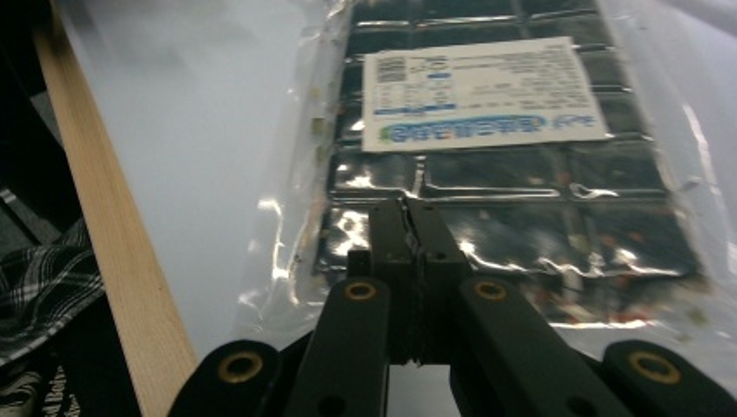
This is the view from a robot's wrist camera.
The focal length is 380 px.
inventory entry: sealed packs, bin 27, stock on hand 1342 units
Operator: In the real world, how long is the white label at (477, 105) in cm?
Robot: 9.4 cm
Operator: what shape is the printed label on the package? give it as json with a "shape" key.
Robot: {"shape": "rectangle"}
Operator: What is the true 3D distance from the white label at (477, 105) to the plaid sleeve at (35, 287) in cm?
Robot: 30.6 cm
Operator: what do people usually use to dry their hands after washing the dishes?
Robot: a towel
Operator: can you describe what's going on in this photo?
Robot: a black gripper is held over a pale tabletop with a wooden edge. in front of it is a dark, flat item divided into sections, sealed in clear plastic with a printed label on it. some dark and patterned fabric shows off to the left of the table.
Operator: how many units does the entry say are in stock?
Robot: 1342 units
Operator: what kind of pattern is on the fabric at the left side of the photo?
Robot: it has a black and white plaid pattern.
